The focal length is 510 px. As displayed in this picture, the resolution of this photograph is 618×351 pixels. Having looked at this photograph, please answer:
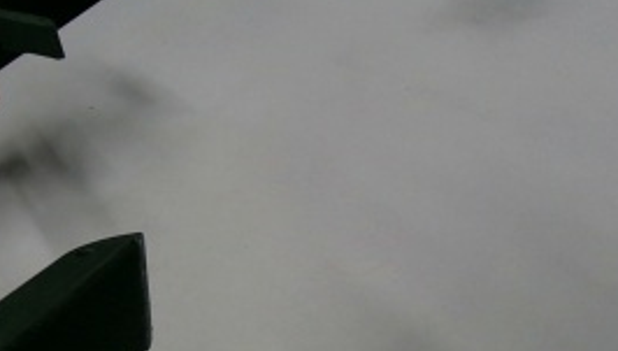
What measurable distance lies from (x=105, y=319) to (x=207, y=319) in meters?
0.17

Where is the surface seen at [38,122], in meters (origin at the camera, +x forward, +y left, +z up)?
(0.436, 0.225, 0.044)

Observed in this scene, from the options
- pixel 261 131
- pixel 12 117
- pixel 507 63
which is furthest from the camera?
pixel 12 117

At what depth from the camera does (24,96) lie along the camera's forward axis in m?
0.48

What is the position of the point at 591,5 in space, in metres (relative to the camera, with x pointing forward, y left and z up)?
(0.277, -0.156, 0.094)

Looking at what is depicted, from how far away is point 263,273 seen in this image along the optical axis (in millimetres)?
244

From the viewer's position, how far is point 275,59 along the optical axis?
14.27 inches

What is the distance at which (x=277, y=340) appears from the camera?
21.7 centimetres

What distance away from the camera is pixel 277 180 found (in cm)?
28.2

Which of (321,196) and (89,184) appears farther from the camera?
(89,184)

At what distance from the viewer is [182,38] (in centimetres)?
43.7

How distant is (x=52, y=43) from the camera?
332 millimetres

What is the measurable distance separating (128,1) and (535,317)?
0.50 metres

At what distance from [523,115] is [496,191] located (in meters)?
0.05

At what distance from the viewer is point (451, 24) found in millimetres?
313

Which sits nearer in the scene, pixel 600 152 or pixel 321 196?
pixel 600 152

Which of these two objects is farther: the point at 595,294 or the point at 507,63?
the point at 507,63

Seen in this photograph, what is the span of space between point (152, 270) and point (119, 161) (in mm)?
109

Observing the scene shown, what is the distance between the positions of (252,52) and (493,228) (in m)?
0.24

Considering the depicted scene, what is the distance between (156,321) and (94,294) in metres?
0.19

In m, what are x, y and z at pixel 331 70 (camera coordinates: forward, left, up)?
(0.329, -0.015, 0.067)

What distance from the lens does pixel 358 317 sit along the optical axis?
0.21 m

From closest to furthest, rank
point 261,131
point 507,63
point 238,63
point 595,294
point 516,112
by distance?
point 595,294 → point 516,112 → point 507,63 → point 261,131 → point 238,63
